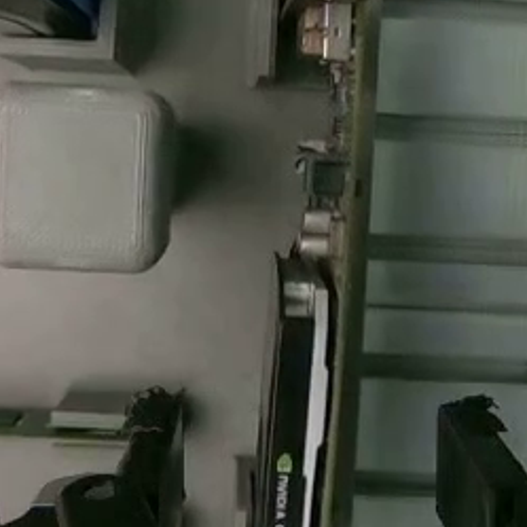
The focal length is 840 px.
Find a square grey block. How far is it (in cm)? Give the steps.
Pixel: (77, 161)
Edge pixels: (73, 268), (80, 88)
Size in the image = √((80 − 73)² + (268 − 88)²) = 180 px
Actual size ≈ 2.8 cm
Distance from the camera = focal length × actual size ÷ size in the image = 840 × 2.8 ÷ 180 = 13.1 cm
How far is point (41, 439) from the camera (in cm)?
24.2
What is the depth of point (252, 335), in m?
0.272
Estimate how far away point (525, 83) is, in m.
0.275
